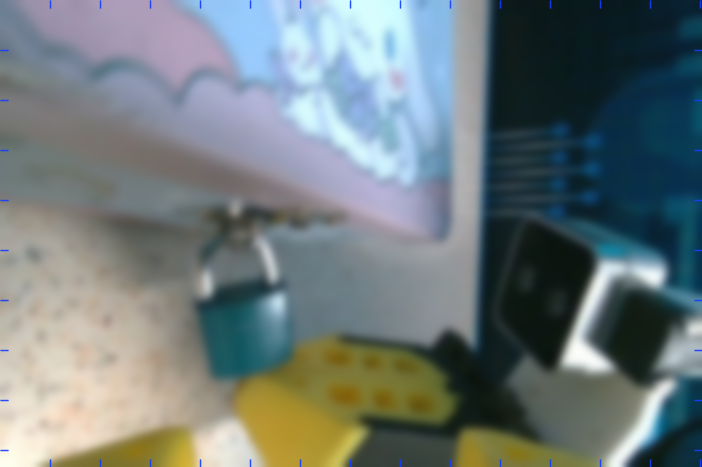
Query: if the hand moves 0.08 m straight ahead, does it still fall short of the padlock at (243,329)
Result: No
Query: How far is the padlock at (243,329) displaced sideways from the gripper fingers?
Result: Left: 0.021 m
